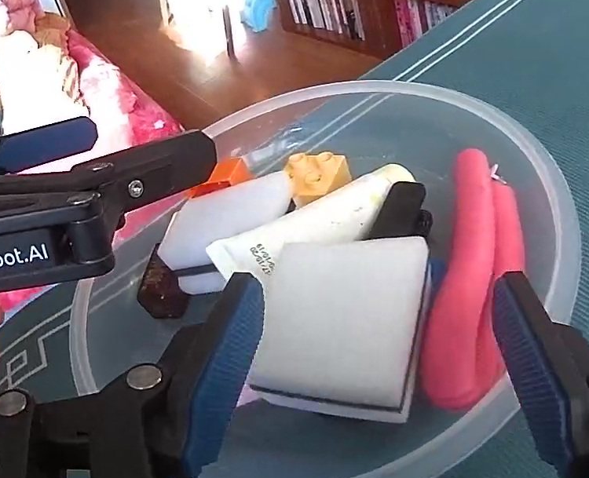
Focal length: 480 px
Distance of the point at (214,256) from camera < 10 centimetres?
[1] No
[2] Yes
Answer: 1
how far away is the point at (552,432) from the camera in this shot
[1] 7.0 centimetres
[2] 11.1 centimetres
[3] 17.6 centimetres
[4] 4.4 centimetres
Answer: 1
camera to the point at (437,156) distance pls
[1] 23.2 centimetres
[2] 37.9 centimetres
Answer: 1
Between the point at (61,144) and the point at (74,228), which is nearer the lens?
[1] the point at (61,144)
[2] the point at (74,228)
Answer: 2
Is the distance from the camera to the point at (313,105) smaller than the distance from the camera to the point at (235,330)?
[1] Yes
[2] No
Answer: 2
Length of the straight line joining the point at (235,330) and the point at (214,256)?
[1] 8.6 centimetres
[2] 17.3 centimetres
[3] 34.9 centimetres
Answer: 1
